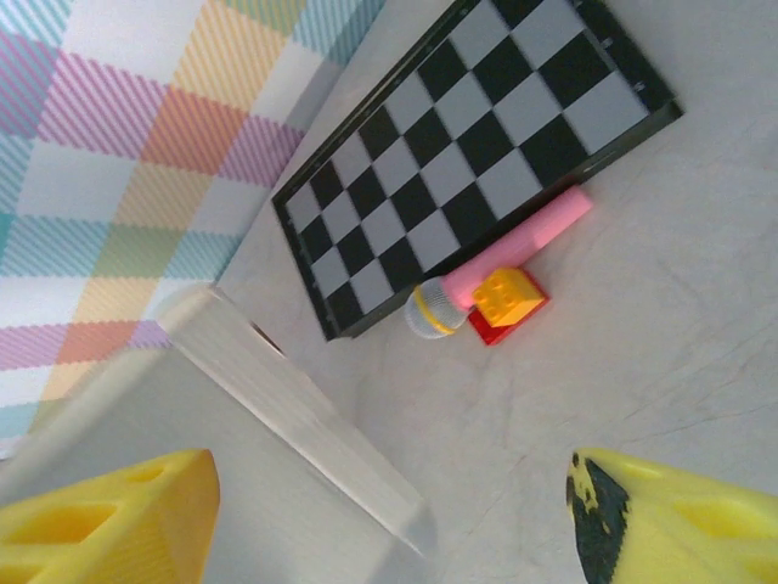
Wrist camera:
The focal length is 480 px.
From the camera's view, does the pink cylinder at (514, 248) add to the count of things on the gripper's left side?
no
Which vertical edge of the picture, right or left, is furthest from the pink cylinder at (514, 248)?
left
